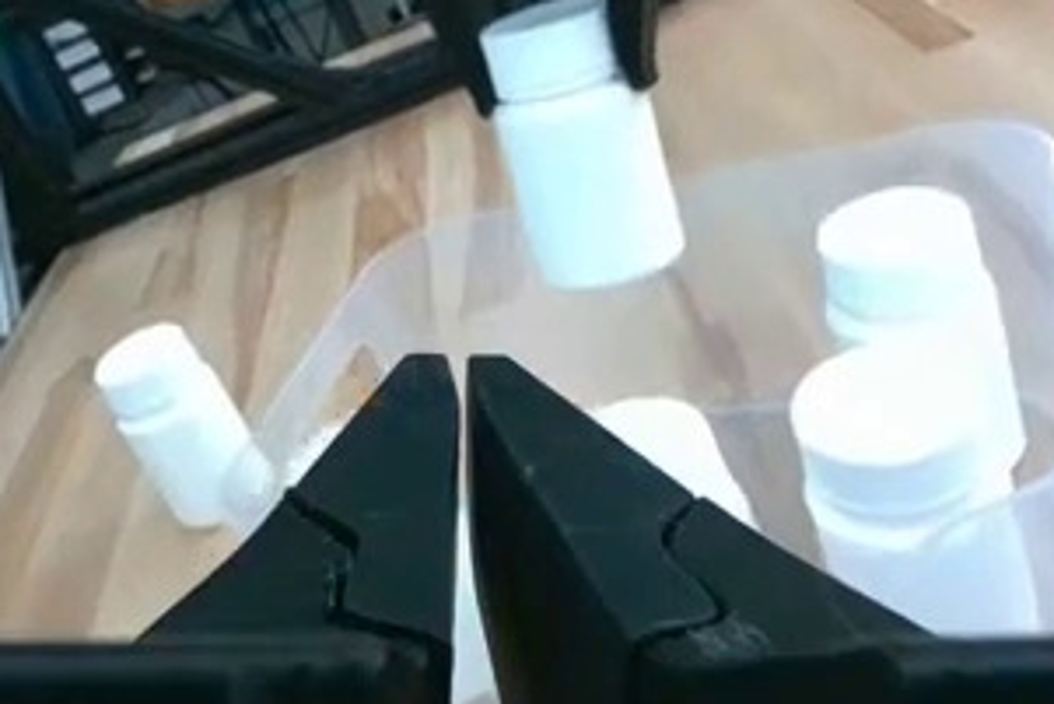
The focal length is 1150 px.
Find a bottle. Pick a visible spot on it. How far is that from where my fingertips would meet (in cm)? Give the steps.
Where the fingertips would meet: pixel (480, 416), depth: about 10.9 cm
Bottle: pixel (576, 124), depth: about 28.9 cm
Ahead = object depth - fingertip depth = 28.9 - 10.9 = 18.0 cm
Right of the fingertips: about 4.2 cm
Down from the fingertips: about -4.3 cm
Total distance = sqrt(ahead^2 + right^2 + down^2) = sqrt(18.0^2 + 4.2^2 + (-4.3)^2) = 19.0 cm
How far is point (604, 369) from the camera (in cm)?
41.3
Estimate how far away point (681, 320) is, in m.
0.418
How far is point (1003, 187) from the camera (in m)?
0.286
